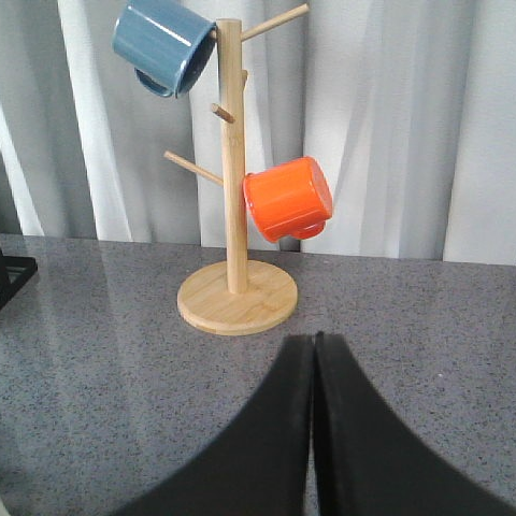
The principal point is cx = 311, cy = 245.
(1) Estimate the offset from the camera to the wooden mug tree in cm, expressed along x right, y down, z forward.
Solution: (-8.1, 5.5, 57.8)
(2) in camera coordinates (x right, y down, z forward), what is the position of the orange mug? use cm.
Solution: (-2.2, -4.7, 49.8)
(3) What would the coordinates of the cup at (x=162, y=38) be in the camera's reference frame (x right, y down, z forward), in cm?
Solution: (-12.4, -17.4, 44.6)
